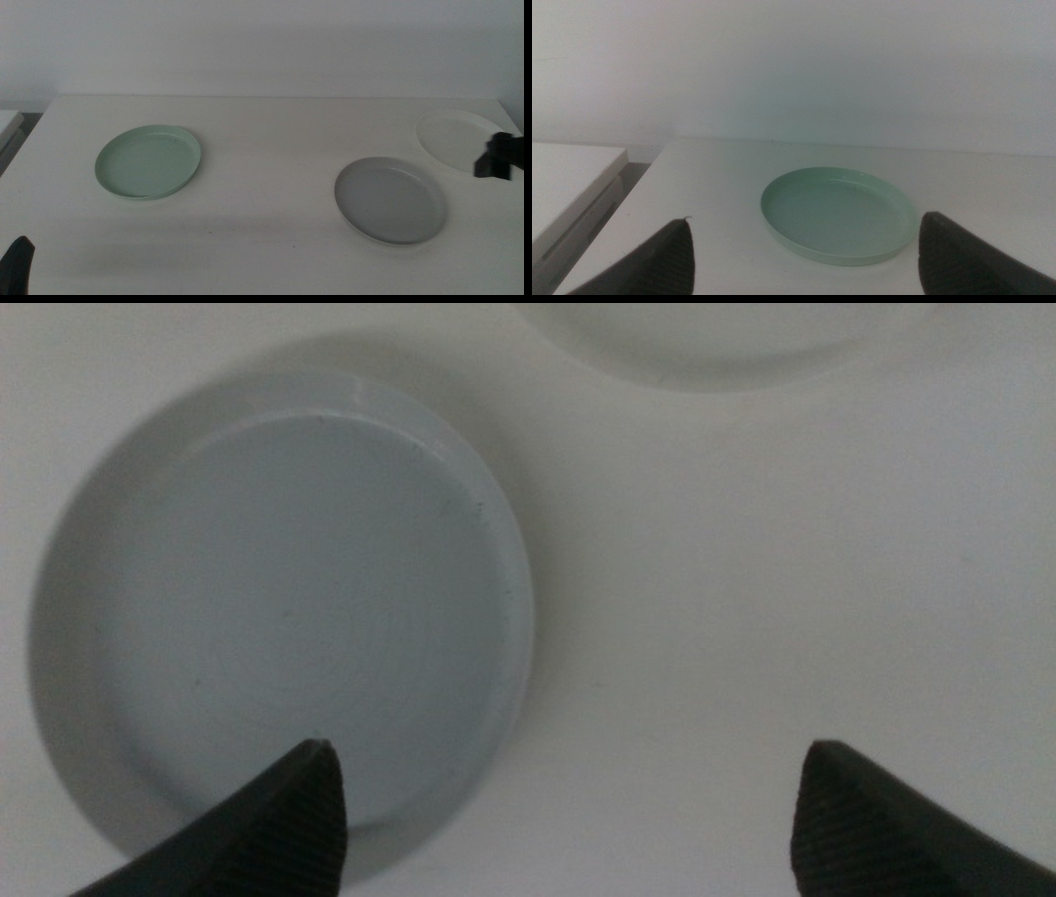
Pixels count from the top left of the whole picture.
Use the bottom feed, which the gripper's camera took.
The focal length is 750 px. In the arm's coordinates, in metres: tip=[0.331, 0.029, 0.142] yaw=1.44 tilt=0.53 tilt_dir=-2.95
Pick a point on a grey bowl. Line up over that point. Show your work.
Grey bowl: pixel (282, 617)
Going straight down, the gripper lands at: (622, 752)
Error right in the picture ~ -0.123 m
Error up in the picture ~ 0.047 m
Picture right, in the arm's axes = (cos(yaw), sin(yaw)) = (cos(1.44), sin(1.44)) = (0.130, 0.991)
Picture up, in the arm's axes = (-sin(yaw), cos(yaw)) = (-0.991, 0.130)
Move = error right * picture right + error up * picture up = -0.123 * (0.130, 0.991) + 0.047 * (-0.991, 0.130) = (-0.063, -0.116) m
Target = tip + move = (0.331, 0.029) + (-0.063, -0.116) = (0.268, -0.087) m
Length of the move = sqrt((-0.063)**2 + (-0.116)**2) = 0.132 m
Lined up to begin with (within 0.02 m)? 0.132 >= 0.02, so no
